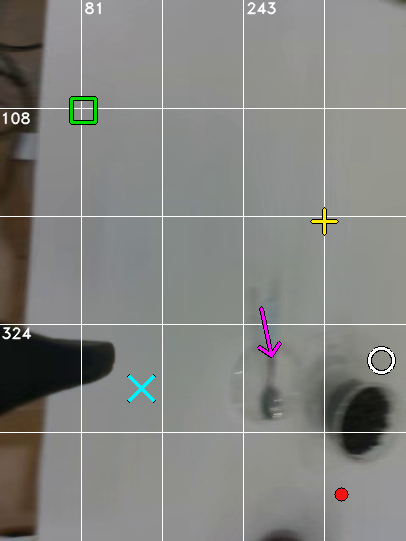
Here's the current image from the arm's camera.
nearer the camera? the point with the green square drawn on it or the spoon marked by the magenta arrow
The point with the green square drawn on it

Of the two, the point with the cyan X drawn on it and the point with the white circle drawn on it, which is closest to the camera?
The point with the cyan X drawn on it

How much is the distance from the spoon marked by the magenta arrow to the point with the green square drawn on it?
31.3 centimeters

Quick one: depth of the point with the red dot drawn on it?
61.5 centimeters

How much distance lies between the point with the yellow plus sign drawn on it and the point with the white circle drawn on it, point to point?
18.4 centimeters

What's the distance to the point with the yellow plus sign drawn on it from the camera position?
57.4 centimeters

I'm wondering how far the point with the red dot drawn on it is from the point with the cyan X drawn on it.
28.5 centimeters

